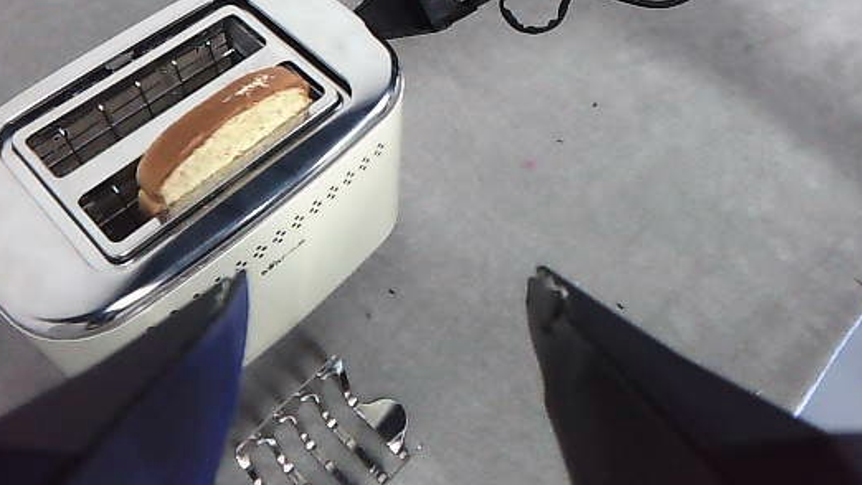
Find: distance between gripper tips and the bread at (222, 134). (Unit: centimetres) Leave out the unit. 25.6
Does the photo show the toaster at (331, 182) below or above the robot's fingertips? above
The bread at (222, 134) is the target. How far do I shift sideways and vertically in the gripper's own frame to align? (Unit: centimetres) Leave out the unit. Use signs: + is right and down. (-8.4, 5.5)
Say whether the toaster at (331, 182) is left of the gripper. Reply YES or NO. YES
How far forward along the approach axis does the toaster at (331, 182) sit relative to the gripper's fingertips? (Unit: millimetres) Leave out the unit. 272
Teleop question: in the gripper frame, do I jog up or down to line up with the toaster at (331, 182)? down
